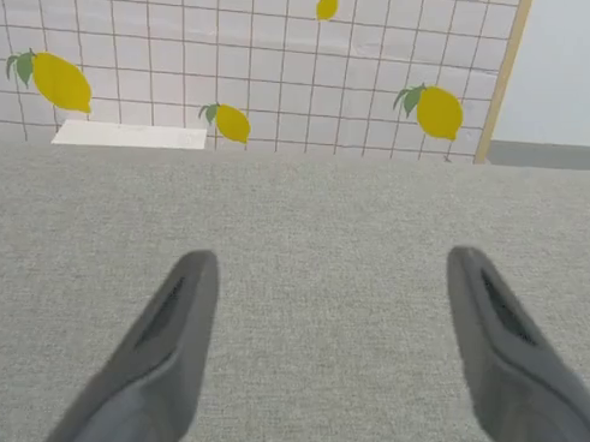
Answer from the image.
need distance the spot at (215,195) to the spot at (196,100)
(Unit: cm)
57.5 centimeters
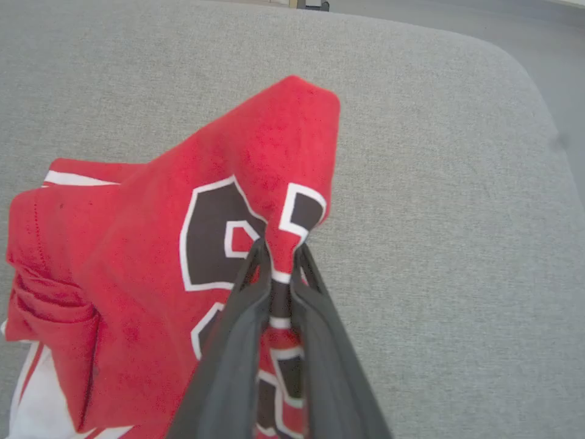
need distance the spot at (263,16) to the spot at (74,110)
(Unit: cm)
20.6 centimeters
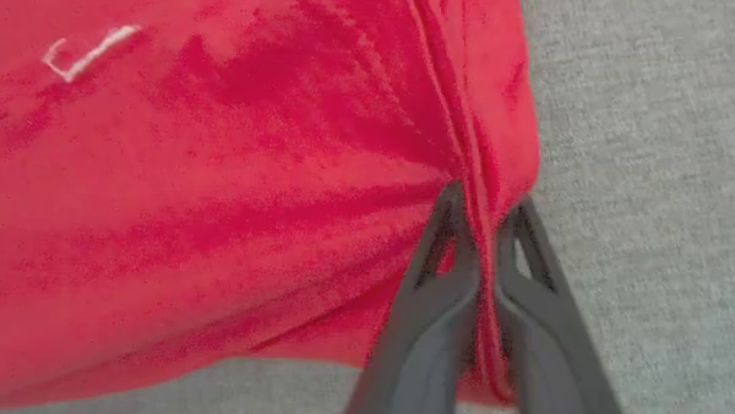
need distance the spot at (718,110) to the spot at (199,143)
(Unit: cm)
12.5 centimeters
